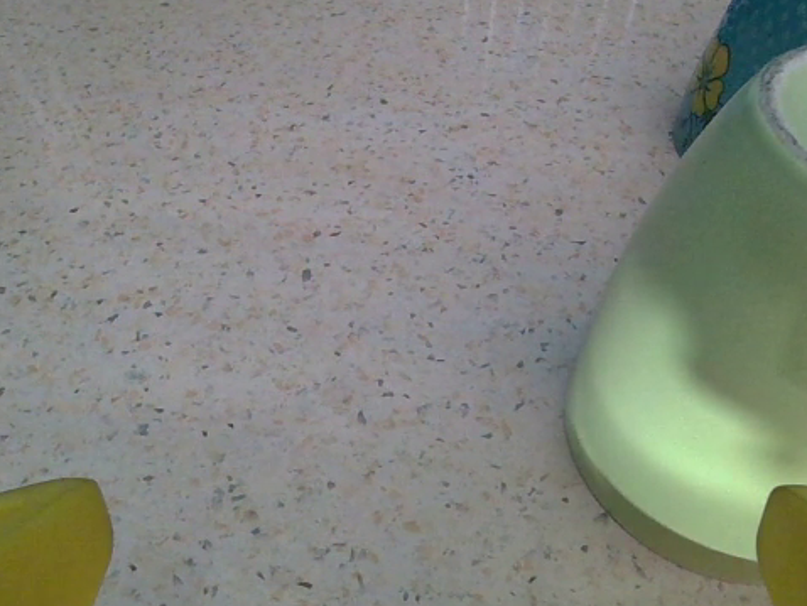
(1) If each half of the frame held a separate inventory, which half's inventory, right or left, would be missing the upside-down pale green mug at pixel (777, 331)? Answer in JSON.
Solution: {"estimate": "left"}
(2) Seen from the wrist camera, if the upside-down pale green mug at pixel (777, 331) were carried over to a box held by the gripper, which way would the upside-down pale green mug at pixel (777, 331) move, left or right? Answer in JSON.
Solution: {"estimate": "left"}
